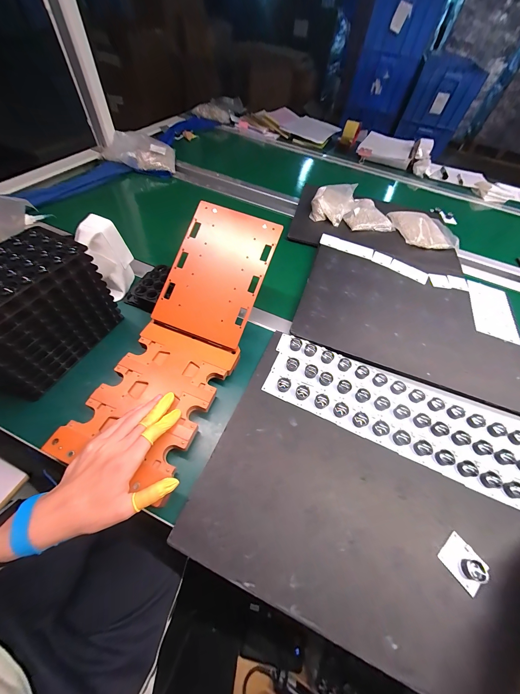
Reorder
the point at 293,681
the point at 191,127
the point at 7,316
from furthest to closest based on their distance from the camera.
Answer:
the point at 191,127 > the point at 293,681 > the point at 7,316

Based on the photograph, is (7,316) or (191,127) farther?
(191,127)

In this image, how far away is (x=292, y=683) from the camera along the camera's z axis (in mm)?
573

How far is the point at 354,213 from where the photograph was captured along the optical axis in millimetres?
749

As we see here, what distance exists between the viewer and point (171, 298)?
0.42 metres

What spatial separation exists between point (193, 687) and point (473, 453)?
0.83 meters

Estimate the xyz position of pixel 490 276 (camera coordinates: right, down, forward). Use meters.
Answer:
(0.659, -0.203, 0.694)

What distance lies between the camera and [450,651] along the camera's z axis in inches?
10.61

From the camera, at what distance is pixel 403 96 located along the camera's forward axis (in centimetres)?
171.8

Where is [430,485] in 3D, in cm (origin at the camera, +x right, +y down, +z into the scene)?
(25.1, 20.4, 35.7)

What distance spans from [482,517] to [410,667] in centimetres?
19.9

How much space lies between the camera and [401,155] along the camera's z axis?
3.380ft

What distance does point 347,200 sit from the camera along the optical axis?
2.419 feet

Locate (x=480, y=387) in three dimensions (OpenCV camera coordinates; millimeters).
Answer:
(417, 77, 458)

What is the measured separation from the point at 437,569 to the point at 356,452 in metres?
0.16

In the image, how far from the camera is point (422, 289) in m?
0.59

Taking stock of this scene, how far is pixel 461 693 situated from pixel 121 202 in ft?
3.55

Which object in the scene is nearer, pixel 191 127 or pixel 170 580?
pixel 170 580

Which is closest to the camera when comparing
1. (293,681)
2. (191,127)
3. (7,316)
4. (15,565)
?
(7,316)

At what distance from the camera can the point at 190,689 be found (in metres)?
0.57

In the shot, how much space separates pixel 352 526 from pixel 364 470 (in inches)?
2.97

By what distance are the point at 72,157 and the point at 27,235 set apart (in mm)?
659

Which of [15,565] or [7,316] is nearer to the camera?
[7,316]
